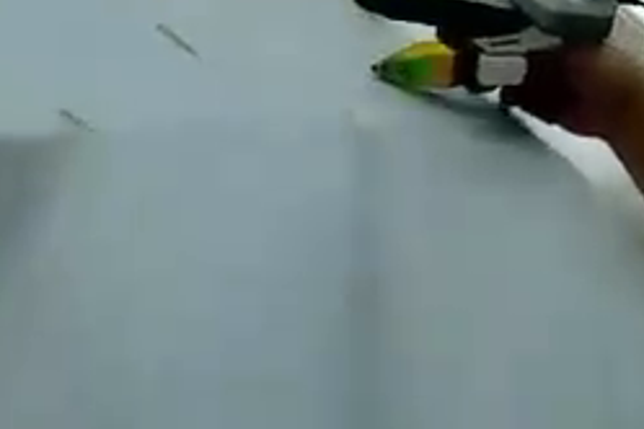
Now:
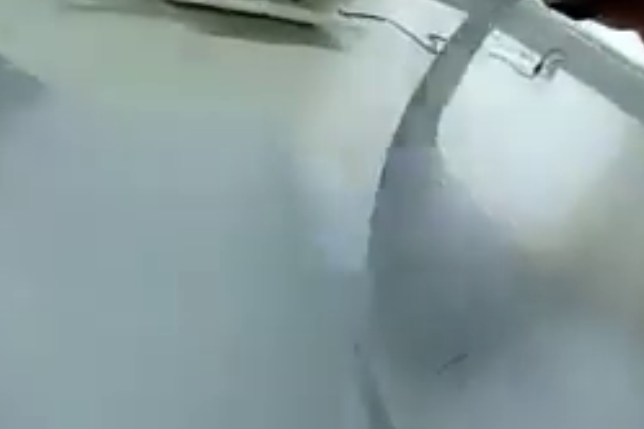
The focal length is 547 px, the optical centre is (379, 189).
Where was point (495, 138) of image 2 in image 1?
hidden
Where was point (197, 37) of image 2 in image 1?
out of view
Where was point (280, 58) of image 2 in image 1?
out of view
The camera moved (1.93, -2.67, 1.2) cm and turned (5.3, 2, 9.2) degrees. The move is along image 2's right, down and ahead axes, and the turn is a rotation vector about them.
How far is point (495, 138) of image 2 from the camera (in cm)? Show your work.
Match in image 1: hidden, so can't triangulate
Estimated depth ~ 61.6 cm
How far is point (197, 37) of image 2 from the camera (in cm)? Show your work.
Match in image 1: out of view, so can't triangulate
Estimated depth ~ 45.7 cm
